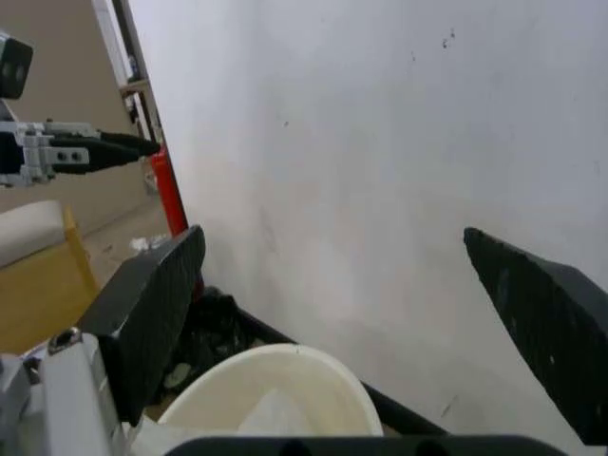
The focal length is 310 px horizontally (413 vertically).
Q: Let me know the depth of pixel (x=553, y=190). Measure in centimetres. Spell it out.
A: thirty-one centimetres
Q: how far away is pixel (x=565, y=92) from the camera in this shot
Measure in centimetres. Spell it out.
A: twenty-eight centimetres
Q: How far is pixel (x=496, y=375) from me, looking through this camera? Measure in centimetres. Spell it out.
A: forty-two centimetres
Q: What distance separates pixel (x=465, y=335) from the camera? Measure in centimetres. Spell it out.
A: forty-three centimetres
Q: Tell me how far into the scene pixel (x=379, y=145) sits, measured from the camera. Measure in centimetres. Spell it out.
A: forty-four centimetres
